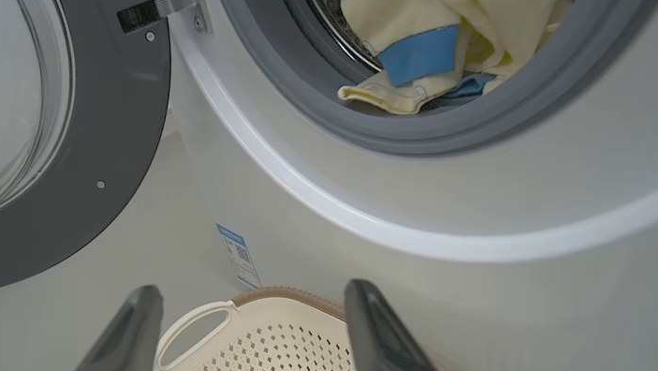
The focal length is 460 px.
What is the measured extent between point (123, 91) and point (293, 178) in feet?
0.597

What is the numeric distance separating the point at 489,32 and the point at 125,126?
0.320 m

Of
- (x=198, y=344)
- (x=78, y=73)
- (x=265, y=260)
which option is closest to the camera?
(x=78, y=73)

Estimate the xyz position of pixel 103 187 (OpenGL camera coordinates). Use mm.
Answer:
(-231, 1, -452)

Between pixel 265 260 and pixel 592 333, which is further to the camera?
pixel 265 260

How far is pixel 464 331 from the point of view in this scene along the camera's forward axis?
0.387 metres

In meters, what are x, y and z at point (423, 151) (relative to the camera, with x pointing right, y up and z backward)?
(0.065, 0.023, -0.352)

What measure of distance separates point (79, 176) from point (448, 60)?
345 mm

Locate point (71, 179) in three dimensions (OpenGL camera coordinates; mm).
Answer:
(-253, 9, -431)

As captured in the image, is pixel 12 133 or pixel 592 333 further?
pixel 12 133

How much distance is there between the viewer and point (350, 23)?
40.5 cm

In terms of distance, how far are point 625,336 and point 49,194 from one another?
47.8 cm

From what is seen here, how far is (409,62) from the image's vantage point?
1.319 ft

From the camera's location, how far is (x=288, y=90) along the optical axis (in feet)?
1.402

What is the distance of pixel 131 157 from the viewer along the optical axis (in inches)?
18.06

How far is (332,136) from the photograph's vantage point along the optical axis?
41.9 centimetres

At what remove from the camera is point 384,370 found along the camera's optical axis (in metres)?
0.081

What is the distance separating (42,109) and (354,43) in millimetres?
284

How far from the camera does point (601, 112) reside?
0.268 metres

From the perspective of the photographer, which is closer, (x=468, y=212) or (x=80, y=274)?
(x=468, y=212)

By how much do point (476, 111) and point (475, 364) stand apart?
0.220 meters

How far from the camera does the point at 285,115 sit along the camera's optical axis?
17.65 inches

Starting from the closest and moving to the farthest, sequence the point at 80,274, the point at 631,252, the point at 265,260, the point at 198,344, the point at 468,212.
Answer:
the point at 631,252
the point at 468,212
the point at 198,344
the point at 265,260
the point at 80,274
